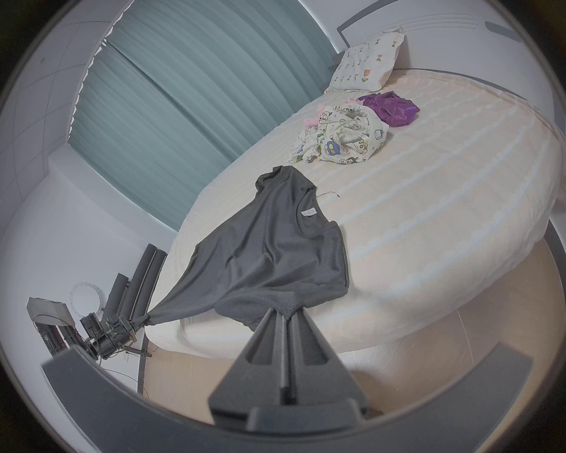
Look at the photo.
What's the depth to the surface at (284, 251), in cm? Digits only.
33.0
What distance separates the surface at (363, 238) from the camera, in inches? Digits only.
9.3
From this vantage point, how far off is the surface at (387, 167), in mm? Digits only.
279
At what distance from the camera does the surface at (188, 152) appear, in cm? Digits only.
155.2
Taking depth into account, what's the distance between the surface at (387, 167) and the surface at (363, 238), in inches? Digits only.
7.0
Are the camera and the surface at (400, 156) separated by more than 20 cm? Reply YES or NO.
YES
